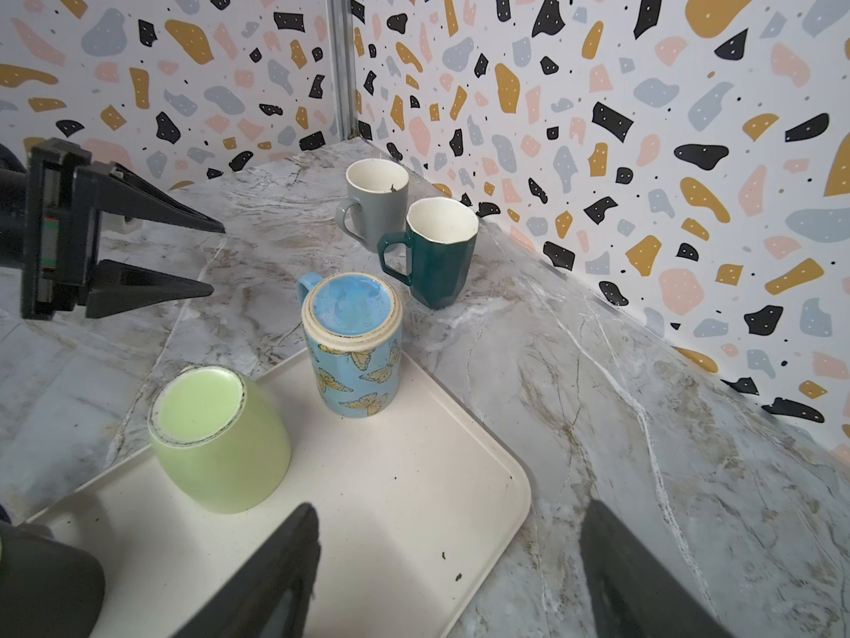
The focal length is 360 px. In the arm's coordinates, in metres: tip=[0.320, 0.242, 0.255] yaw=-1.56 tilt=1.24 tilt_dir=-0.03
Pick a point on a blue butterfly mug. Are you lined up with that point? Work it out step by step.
Blue butterfly mug: pixel (350, 307)
Going straight down, the gripper lands at: (406, 630)
Gap right in the image ≈ -0.067 m
Gap up in the image ≈ 0.187 m
Image right, in the arm's axes = (cos(yaw), sin(yaw)) = (cos(-1.56), sin(-1.56)) = (0.011, -1.000)
Image up, in the arm's axes = (-sin(yaw), cos(yaw)) = (1.000, 0.011)
Move = gap right * image right + gap up * image up = -0.067 * (0.011, -1.000) + 0.187 * (1.000, 0.011) = (0.186, 0.069) m
Goal = tip + move = (0.320, 0.242) + (0.186, 0.069) = (0.506, 0.311) m
Distance to move = sqrt(0.186^2 + 0.069^2) = 0.198 m
Lined up (within 0.02 m)? 0.198 >= 0.02, so no
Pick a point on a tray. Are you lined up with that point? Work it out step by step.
Tray: pixel (418, 490)
Going straight down, the gripper lands at: (406, 630)
Gap right in the image ≈ 0.004 m
Gap up in the image ≈ 0.092 m
Image right, in the arm's axes = (cos(yaw), sin(yaw)) = (cos(-1.56), sin(-1.56)) = (0.011, -1.000)
Image up, in the arm's axes = (-sin(yaw), cos(yaw)) = (1.000, 0.011)
Move = gap right * image right + gap up * image up = 0.004 * (0.011, -1.000) + 0.092 * (1.000, 0.011) = (0.092, -0.003) m
Goal = tip + move = (0.320, 0.242) + (0.092, -0.003) = (0.412, 0.239) m
Distance to move = sqrt(0.092^2 + (-0.003)^2) = 0.092 m
Lined up (within 0.02 m)? 0.092 >= 0.02, so no
